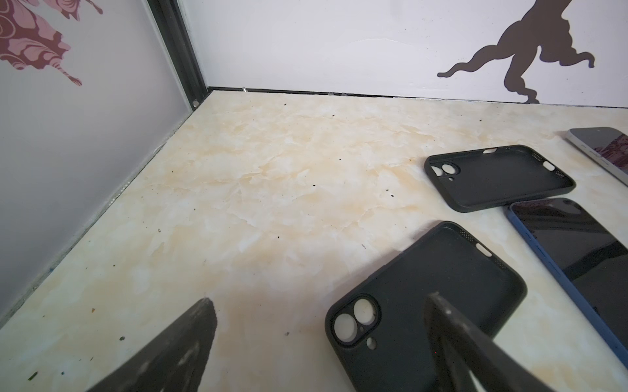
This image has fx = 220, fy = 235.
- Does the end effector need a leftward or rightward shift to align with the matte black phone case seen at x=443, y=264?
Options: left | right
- right
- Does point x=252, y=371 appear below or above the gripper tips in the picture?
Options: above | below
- below
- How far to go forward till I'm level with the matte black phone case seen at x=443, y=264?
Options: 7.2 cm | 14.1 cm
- 7.2 cm
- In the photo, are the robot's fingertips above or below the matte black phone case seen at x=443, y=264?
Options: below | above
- below
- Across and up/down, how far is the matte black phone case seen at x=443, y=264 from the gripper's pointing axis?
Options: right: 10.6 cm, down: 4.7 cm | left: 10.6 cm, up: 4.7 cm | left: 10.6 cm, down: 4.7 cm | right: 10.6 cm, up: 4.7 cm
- right: 10.6 cm, down: 4.7 cm
